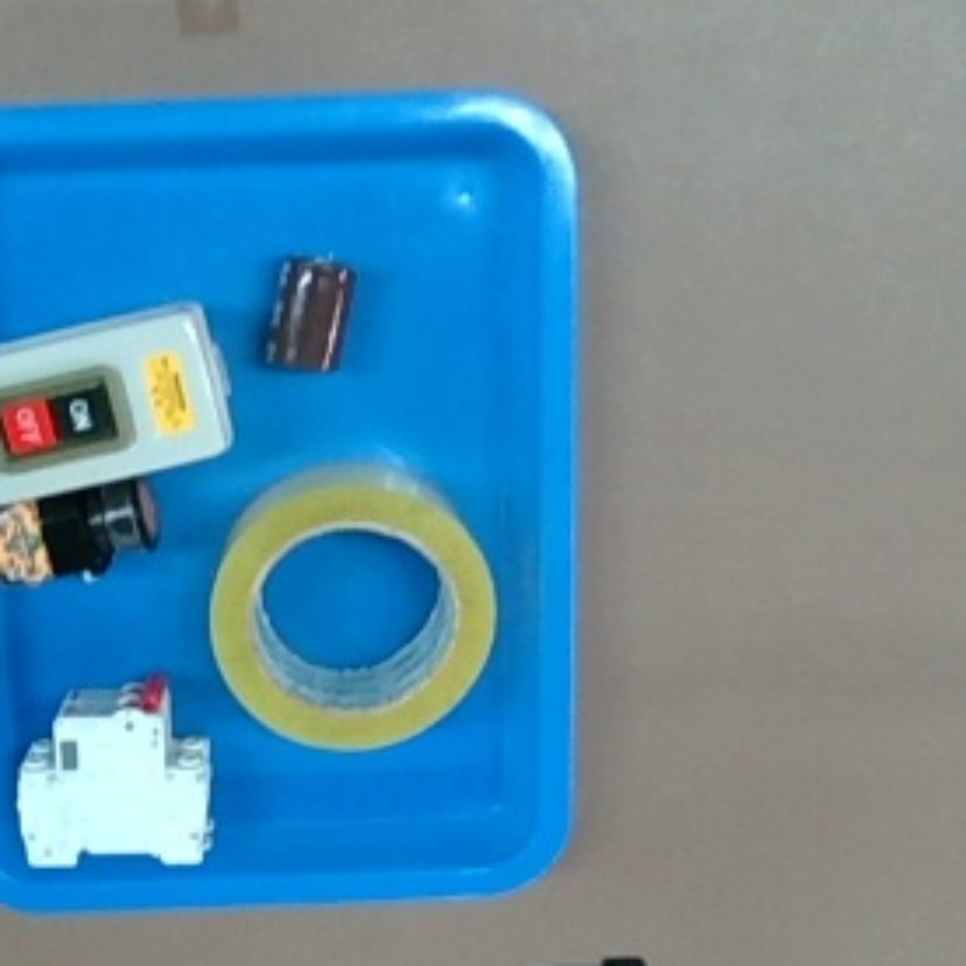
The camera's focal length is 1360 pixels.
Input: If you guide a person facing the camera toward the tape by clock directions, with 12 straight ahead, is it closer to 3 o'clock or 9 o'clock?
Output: 3 o'clock
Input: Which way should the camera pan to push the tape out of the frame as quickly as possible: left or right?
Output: right
